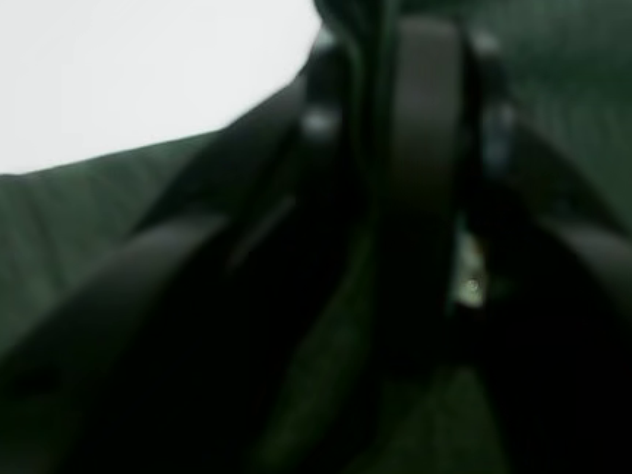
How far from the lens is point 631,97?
0.638 feet

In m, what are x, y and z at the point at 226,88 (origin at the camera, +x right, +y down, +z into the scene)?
(-0.020, -0.035, 0.185)

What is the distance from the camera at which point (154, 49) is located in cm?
18.4

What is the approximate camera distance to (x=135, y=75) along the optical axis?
18.1 centimetres

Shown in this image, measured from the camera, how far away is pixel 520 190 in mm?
87

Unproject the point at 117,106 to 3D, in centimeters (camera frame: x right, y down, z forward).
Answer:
(-4.3, -2.9, 17.9)

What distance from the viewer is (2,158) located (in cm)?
17.2

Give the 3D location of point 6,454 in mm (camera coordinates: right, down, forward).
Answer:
(-21, 15, 60)

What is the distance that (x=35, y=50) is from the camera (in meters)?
0.178

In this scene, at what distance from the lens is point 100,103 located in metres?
0.178

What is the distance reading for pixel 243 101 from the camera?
7.28 inches

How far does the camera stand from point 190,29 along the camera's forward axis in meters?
0.186
